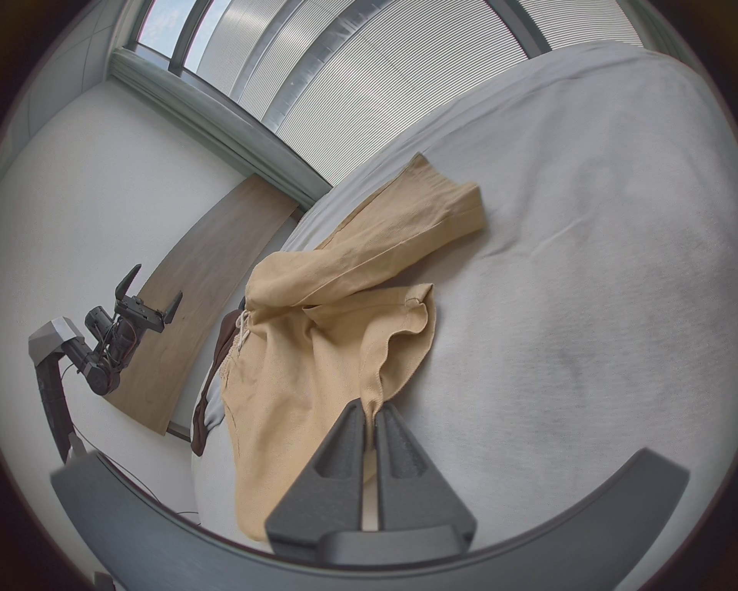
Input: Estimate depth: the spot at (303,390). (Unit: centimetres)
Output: 14.5 centimetres
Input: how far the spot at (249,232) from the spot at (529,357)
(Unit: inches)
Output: 49.9 inches
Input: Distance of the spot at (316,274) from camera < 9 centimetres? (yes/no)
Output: No
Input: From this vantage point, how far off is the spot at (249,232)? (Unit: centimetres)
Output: 101.2 centimetres
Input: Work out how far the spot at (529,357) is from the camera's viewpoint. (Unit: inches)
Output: 2.4 inches
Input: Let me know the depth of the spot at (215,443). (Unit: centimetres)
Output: 26.1 centimetres
